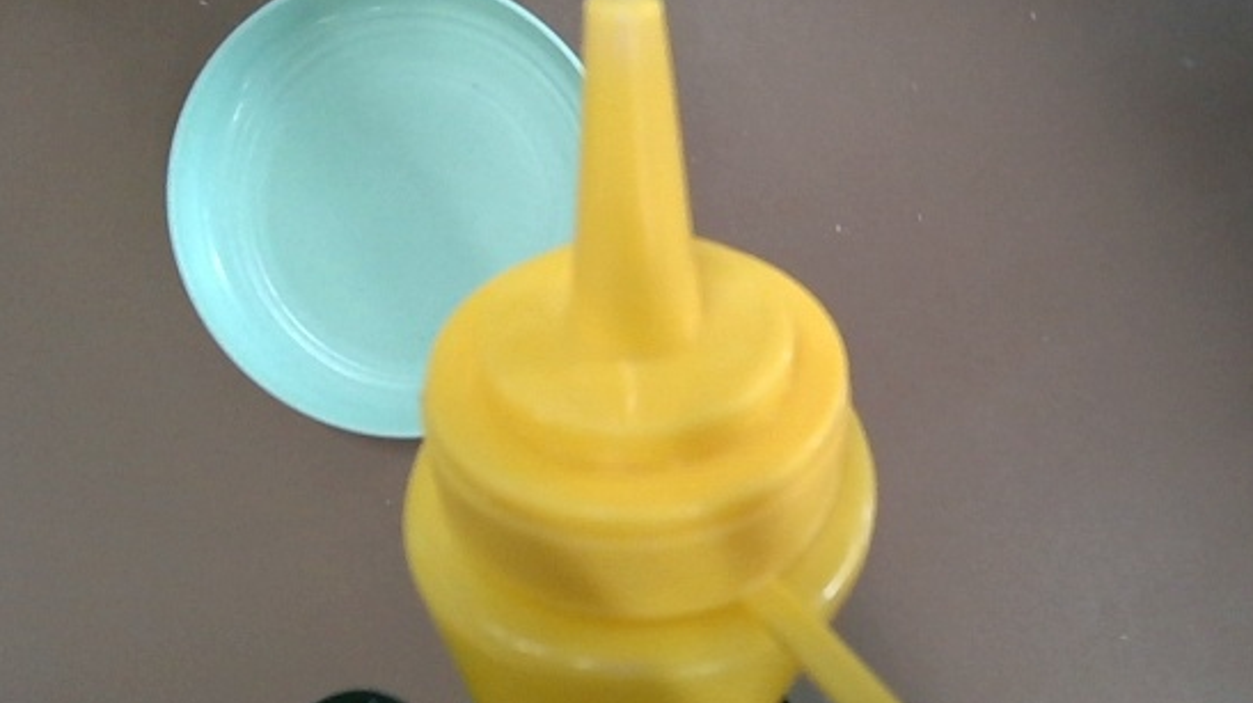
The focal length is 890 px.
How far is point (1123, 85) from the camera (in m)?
0.399
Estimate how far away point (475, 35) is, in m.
0.382
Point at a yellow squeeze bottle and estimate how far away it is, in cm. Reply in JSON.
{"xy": [640, 516], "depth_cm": 9.7}
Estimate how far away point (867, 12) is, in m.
0.395
